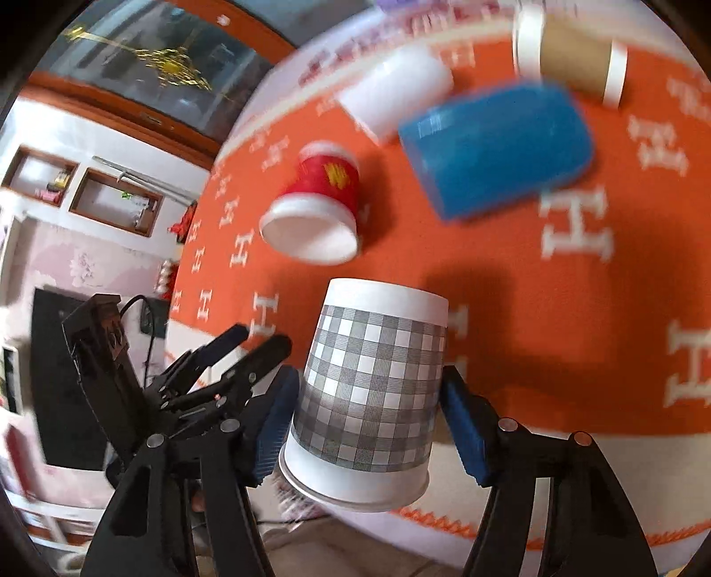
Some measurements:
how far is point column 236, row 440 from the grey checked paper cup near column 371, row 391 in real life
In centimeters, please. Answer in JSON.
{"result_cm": 5}

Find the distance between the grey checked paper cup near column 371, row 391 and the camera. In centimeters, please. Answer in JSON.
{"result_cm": 9}

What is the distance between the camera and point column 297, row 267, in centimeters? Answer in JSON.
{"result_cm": 25}

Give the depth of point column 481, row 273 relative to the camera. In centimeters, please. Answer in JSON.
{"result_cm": 15}

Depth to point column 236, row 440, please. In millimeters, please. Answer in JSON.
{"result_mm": 69}

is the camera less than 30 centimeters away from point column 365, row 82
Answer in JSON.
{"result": true}

